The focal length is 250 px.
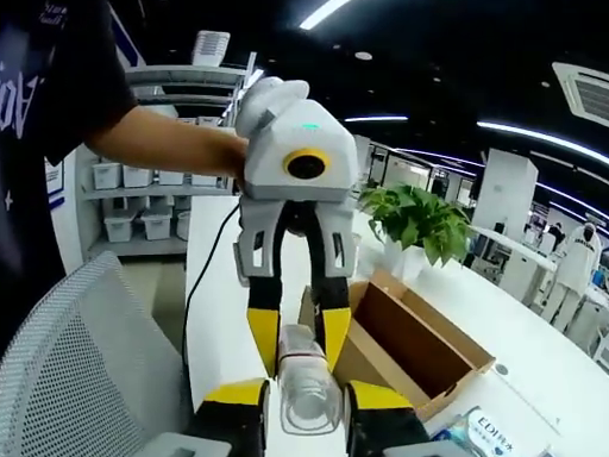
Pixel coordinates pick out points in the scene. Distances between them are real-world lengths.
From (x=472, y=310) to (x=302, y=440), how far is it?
2.202ft

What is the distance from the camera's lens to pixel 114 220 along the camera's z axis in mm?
1924

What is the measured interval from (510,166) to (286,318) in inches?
233.42

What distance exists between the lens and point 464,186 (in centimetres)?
513.6

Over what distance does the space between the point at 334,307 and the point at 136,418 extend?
0.233 metres

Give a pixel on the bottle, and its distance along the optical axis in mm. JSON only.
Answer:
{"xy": [302, 384], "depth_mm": 93}

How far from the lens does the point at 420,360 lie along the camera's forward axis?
35.6 cm

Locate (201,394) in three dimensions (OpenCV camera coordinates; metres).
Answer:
(-0.144, 0.222, 0.267)

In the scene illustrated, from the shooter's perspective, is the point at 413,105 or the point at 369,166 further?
the point at 369,166

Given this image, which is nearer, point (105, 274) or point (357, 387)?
point (357, 387)

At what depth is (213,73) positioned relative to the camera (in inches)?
73.32

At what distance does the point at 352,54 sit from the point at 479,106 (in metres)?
2.122

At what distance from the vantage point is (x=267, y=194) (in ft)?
0.583

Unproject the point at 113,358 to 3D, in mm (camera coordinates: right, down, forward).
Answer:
(-195, 122, 172)

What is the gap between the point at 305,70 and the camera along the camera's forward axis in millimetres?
3695

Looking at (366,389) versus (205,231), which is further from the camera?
(205,231)

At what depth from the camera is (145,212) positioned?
88.22 inches

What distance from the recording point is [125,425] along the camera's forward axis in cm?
13.2
